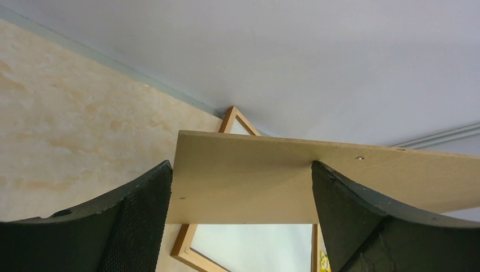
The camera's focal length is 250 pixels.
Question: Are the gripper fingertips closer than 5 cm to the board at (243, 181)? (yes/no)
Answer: yes

